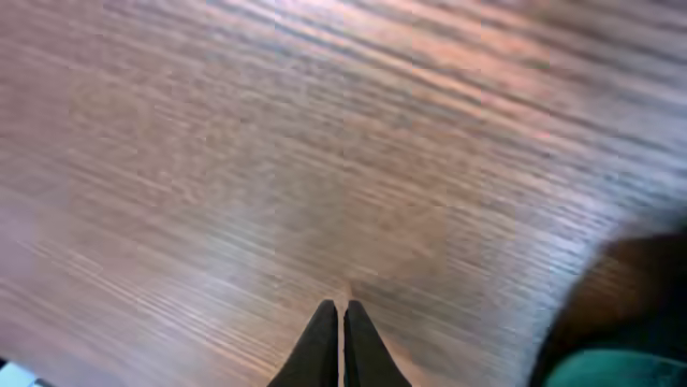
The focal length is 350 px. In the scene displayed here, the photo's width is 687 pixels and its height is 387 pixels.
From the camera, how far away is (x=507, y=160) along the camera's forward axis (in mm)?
65

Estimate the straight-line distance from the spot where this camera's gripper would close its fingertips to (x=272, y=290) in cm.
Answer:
3.2

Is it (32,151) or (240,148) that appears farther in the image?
(32,151)

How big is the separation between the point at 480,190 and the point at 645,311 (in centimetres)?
4.5

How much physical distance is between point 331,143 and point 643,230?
0.062 meters

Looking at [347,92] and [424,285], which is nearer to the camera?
[347,92]

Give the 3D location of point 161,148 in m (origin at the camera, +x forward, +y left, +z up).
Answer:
(0.095, 0.050, 0.013)

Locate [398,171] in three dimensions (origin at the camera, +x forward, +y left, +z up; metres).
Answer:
(0.074, -0.012, 0.005)

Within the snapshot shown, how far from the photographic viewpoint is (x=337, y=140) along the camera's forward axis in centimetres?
7.5

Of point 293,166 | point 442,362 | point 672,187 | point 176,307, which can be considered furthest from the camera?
point 176,307

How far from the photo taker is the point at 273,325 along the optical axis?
13.0cm

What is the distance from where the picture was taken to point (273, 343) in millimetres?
138

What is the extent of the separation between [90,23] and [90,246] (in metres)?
0.101

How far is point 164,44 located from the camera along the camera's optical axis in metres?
0.076

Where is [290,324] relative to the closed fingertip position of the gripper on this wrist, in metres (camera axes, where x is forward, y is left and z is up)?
(0.030, 0.019, -0.013)

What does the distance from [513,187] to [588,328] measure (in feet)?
0.142

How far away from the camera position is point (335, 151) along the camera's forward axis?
0.252 ft

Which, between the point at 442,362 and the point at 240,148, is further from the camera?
the point at 442,362

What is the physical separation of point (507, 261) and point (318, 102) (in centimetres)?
5.5

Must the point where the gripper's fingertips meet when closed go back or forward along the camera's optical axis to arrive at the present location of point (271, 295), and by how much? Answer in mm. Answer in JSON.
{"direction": "forward", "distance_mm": 24}

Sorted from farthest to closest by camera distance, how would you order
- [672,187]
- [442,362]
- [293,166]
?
[442,362] → [293,166] → [672,187]

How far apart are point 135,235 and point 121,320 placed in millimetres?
84

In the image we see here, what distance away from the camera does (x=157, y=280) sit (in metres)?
0.141

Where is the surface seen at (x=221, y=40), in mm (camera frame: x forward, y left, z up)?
(71, 25, 31)

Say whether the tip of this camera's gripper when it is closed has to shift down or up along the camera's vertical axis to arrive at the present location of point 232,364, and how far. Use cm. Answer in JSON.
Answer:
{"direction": "down", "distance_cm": 4.7}

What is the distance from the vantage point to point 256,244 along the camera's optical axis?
0.348ft

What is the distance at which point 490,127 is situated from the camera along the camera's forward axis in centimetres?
6.3
